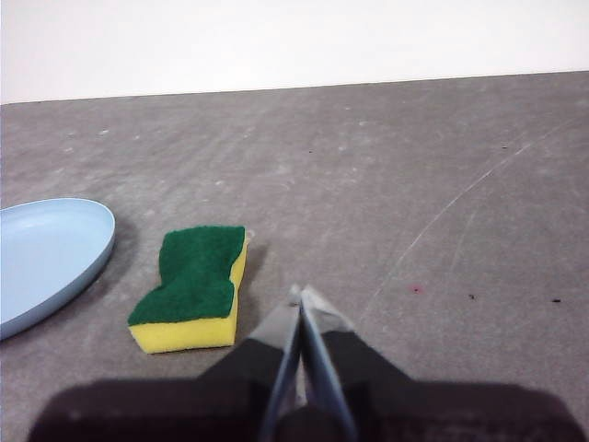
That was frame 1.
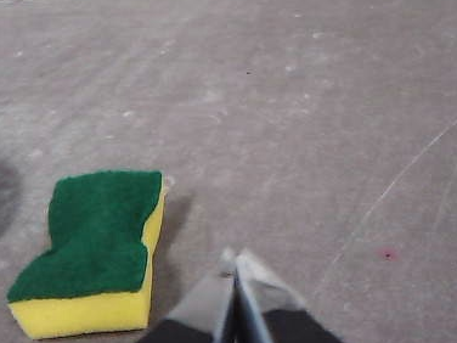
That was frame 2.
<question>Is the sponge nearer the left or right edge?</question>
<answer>Left</answer>
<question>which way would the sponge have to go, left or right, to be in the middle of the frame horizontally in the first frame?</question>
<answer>Right</answer>
